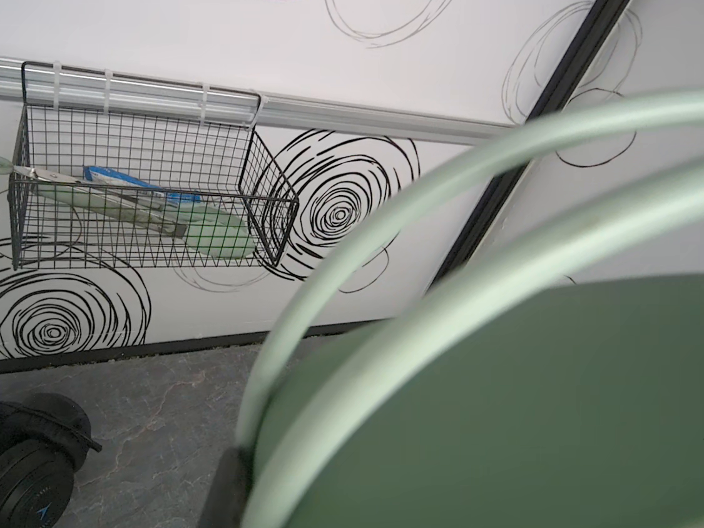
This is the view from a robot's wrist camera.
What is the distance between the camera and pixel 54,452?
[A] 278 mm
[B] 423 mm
B
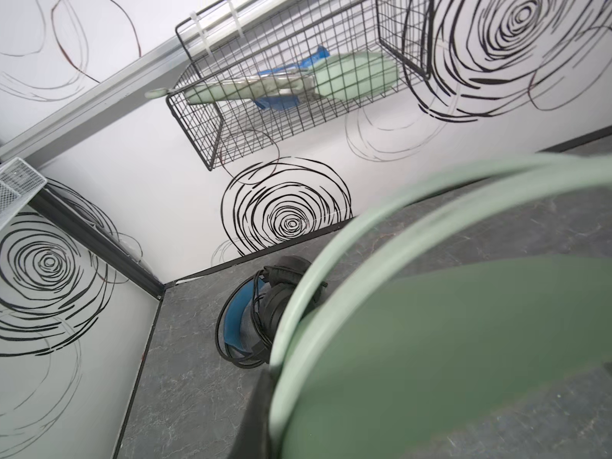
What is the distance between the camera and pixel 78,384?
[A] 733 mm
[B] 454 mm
B
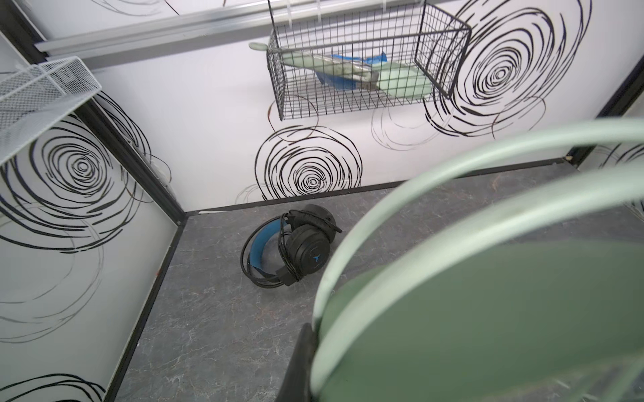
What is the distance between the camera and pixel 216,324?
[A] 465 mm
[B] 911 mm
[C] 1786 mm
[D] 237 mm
A
